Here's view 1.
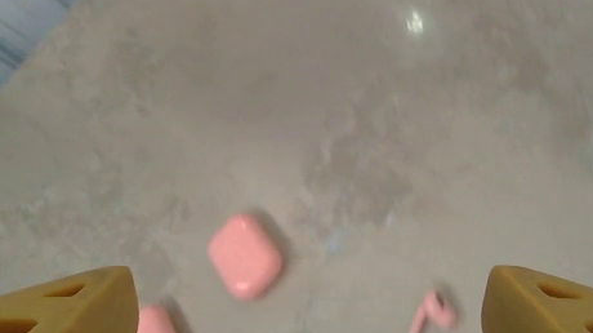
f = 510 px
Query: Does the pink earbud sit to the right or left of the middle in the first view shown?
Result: right
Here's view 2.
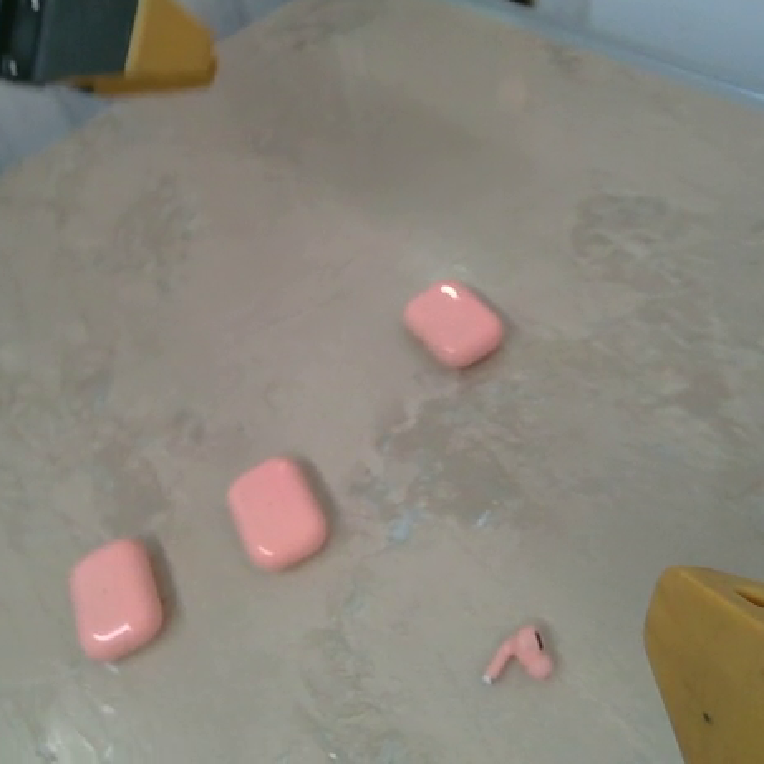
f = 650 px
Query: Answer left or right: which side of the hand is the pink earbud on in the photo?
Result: right
